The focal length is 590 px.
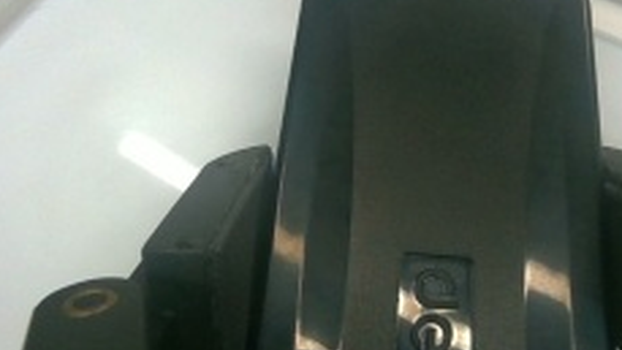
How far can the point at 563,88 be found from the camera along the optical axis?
0.084 m

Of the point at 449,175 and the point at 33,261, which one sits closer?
the point at 449,175

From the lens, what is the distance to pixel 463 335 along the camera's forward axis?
7.2 centimetres

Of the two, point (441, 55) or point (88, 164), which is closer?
point (441, 55)

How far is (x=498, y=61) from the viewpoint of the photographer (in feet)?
0.285

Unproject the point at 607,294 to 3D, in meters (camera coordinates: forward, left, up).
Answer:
(0.075, -0.040, -0.016)

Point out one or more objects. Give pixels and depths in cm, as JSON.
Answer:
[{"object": "whiteboard eraser", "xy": [435, 210], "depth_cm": 8.0}]

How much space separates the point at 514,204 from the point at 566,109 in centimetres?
1.7

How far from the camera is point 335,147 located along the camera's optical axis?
8.5cm

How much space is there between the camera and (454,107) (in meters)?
0.085

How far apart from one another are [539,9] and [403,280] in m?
0.048

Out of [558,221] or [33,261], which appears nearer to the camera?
[558,221]

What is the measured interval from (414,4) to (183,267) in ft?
0.179

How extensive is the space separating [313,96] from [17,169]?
7.7 centimetres

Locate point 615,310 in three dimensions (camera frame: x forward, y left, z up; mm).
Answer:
(78, -43, -19)

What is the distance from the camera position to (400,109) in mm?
86

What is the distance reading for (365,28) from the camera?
93 mm

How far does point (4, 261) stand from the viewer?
4.91 inches
